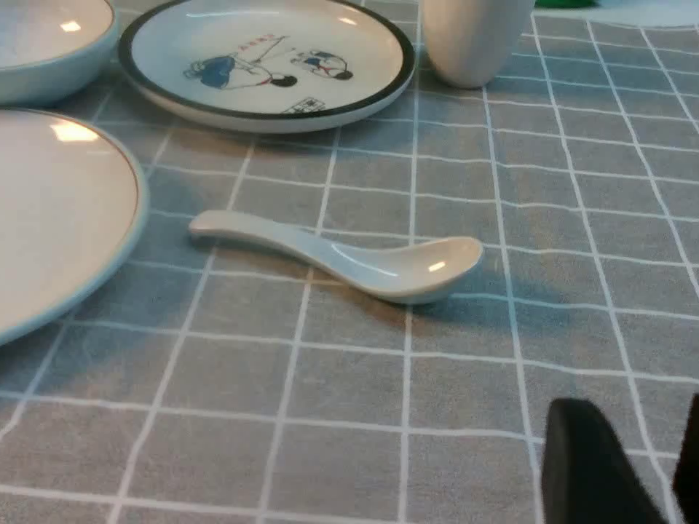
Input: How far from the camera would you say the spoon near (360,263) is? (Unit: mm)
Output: 309 mm
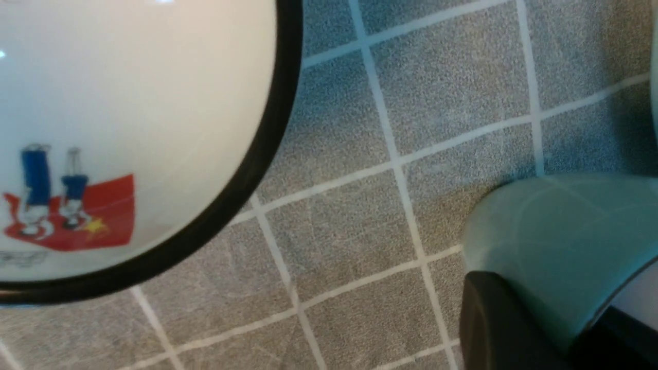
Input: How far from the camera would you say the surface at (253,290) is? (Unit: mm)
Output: 161 mm
